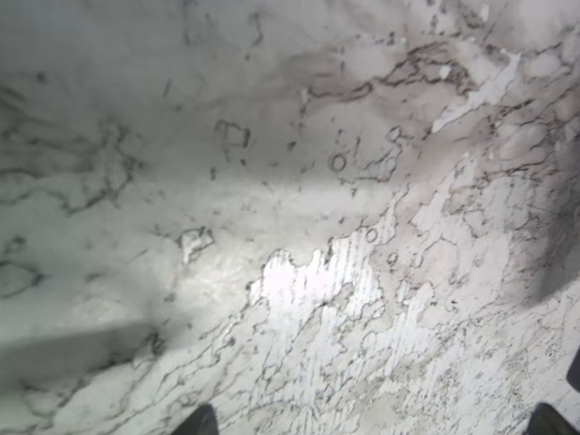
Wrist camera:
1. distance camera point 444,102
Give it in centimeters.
12.2 cm
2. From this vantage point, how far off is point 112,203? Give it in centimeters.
9.6 cm
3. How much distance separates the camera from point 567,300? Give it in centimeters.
22.5 cm
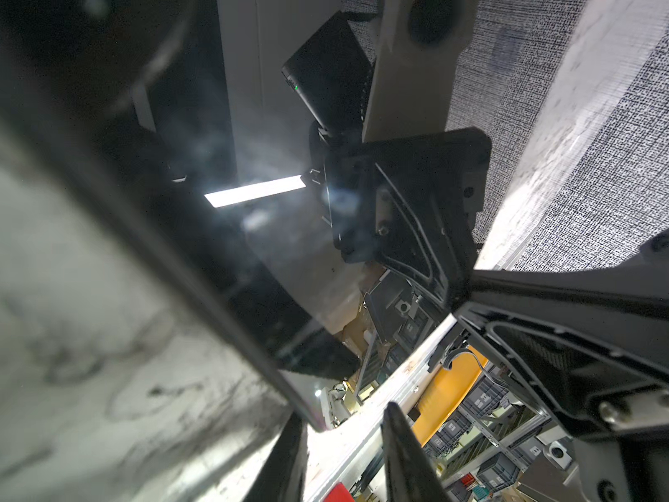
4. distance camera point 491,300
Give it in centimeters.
10.0 cm
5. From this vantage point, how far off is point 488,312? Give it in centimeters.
10.3 cm
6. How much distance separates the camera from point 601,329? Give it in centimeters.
8.6 cm
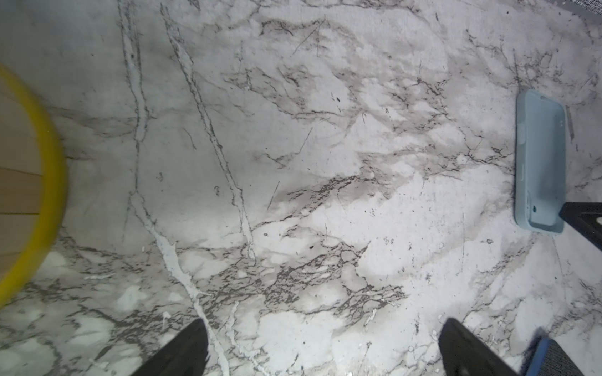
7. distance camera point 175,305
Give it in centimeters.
15.7 cm
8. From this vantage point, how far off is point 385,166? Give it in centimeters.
20.5 cm
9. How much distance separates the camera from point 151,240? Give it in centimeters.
15.8 cm
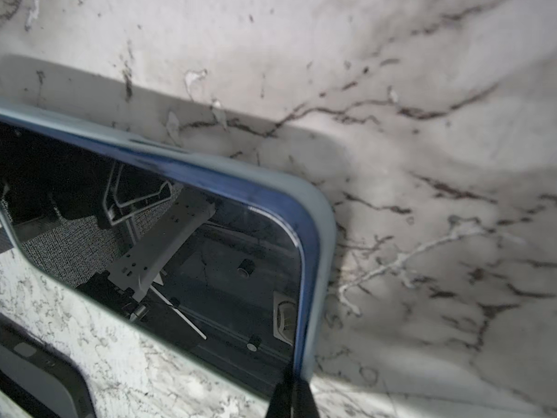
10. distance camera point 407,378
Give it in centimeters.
8.3 cm
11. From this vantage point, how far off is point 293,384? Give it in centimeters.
8.6 cm
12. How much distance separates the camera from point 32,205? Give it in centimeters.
13.5 cm
